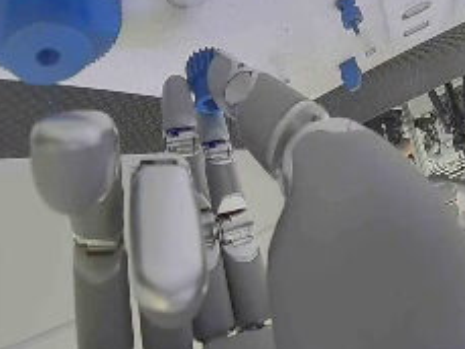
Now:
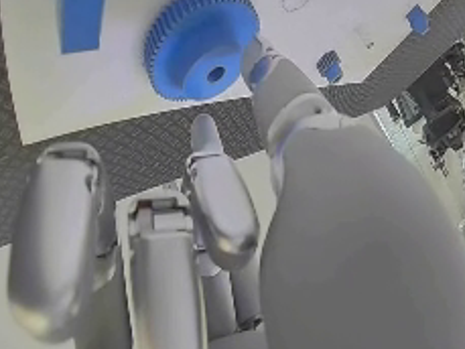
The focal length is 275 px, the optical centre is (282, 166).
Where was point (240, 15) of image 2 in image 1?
out of view
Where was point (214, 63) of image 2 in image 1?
[45, 42]
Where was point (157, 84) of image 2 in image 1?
out of view
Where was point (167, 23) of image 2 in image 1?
out of view
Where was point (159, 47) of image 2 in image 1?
out of view
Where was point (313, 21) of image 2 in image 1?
[211, 30]
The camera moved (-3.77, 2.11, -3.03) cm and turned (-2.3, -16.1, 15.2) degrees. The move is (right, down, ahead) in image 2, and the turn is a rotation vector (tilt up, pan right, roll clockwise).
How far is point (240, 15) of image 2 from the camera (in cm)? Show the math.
In image 1: out of view, so can't triangulate
Depth ≈ 12.3 cm
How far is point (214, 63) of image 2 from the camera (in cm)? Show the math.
In image 1: (45, 42)
Lens distortion: too large to triangulate
Depth ≈ 12.5 cm
